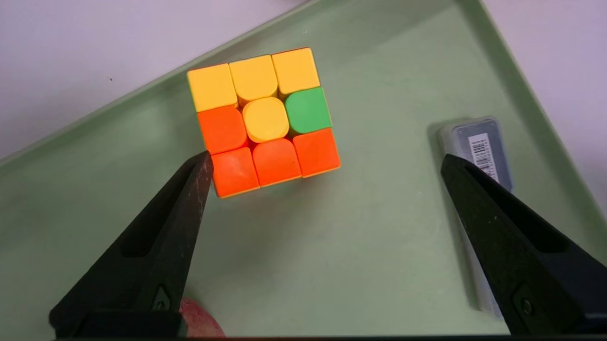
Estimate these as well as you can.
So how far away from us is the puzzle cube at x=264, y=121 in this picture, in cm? ~13.3 centimetres
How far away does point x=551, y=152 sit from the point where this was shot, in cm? ~20.9 centimetres
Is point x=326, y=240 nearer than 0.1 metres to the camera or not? no
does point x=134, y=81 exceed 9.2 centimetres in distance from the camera yes
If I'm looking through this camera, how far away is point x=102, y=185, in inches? ~6.9 inches
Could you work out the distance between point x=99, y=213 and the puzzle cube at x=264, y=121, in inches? ~4.6 inches
